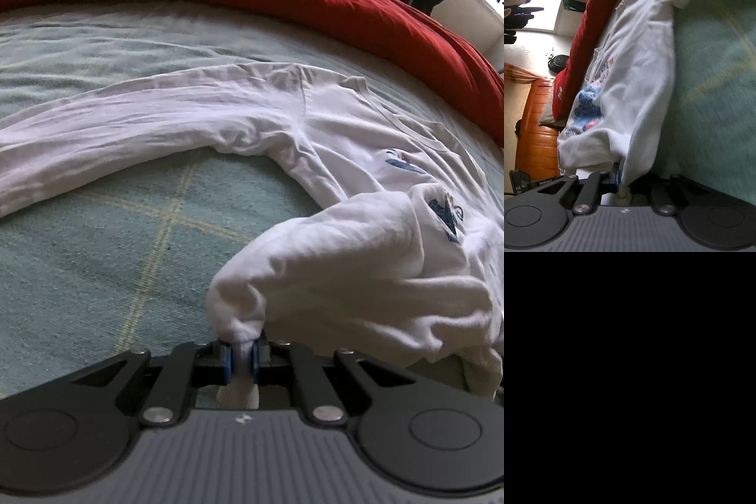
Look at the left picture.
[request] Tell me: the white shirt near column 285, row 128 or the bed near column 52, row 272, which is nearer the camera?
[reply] bed
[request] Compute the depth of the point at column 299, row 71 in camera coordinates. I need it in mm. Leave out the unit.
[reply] 288
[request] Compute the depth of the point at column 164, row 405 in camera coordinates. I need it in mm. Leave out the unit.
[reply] 62
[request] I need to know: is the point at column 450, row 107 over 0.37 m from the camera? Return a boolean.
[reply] True
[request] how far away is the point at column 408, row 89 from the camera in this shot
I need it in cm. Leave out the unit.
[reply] 40.3
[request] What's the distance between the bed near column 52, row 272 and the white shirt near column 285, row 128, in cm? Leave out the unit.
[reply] 21.1
